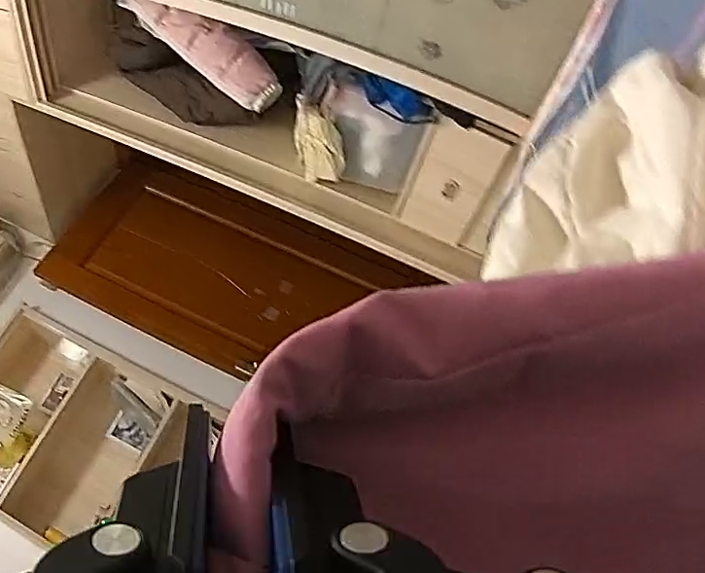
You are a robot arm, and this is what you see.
For this image, is the camera closer to the point at (x=106, y=151) or not, when compared with the point at (x=699, y=130)? Return JSON.
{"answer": false}
Is it more than 10 ft from the camera to the point at (x=110, y=426)? Return JSON.
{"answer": false}
Please determine whether the point at (x=112, y=305) is closer to the camera than the point at (x=0, y=87). Return JSON.
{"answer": false}
Who's closer to the camera, the point at (x=192, y=302) or the point at (x=235, y=103)? Return JSON.
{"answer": "point at (x=235, y=103)"}
What's the 3D distance the point at (x=699, y=130) to the point at (x=192, y=302) (feet)? Return JSON.
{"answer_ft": 7.5}
